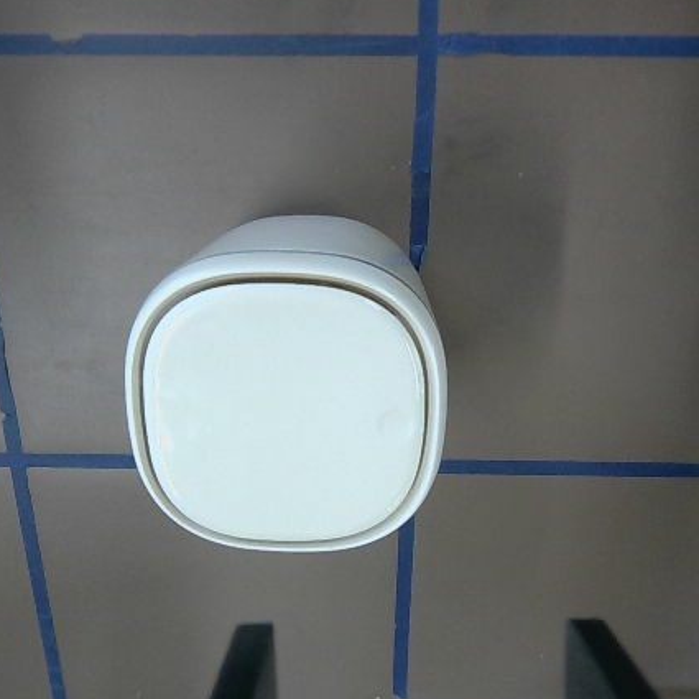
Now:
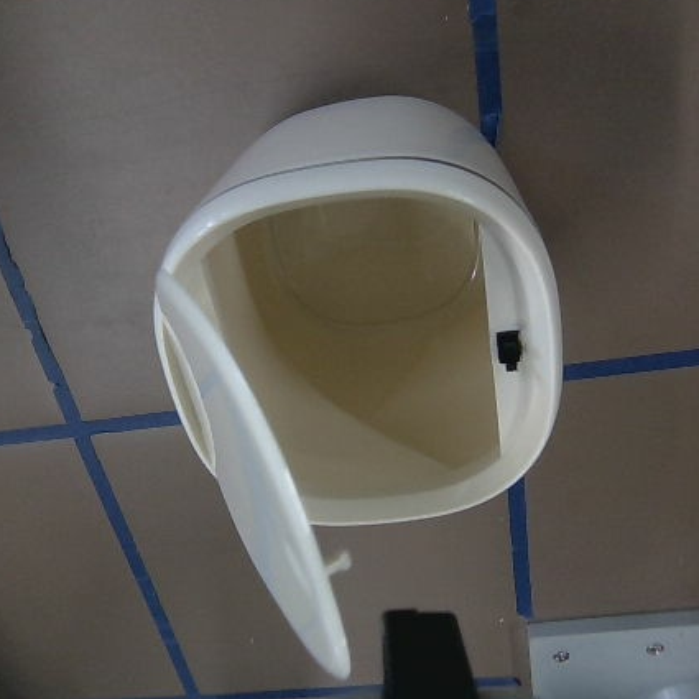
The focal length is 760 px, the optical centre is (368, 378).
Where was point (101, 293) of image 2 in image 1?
[67, 340]
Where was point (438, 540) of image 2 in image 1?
[329, 610]
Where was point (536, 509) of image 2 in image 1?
[420, 591]
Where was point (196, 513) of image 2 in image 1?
[110, 557]
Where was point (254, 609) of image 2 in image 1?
[146, 661]
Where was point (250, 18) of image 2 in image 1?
[240, 140]
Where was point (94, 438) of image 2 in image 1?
[29, 470]
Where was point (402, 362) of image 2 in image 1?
hidden
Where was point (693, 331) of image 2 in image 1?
[563, 445]
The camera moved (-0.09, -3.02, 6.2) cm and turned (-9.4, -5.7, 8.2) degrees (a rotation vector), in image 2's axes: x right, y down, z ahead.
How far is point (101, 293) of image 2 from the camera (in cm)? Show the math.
Match in image 1: (67, 340)
Lens distortion: small
With the camera's turn undone = (67, 340) rotated by (9.4, 5.7, -8.2) degrees = (136, 254)
Disparity in y = 254 - 293 = -39 px
Pixels from centre = 254 - 378 = -124 px
Depth = (focal length * move down - pixels from centre * move ahead) / disparity = (760 * (-3.02) - (-124) * 6.2) / (-39) = (-2295.2 - (-768.8)) / (-39) = -1526.4 / (-39) = 39.1 cm
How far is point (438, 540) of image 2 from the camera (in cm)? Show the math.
Match in image 1: (329, 610)
Lens distortion: small
With the camera's turn undone = (329, 610) rotated by (9.4, 5.7, -8.2) degrees = (428, 477)
Disparity in y = 477 - 540 = -63 px
Pixels from centre = 477 - 378 = 99 px
Depth = (focal length * move down - pixels from centre * move ahead) / disparity = (760 * (-3.02) - 99 * 6.2) / (-63) = (-2295.2 - 613.8) / (-63) = -2909 / (-63) = 46.2 cm
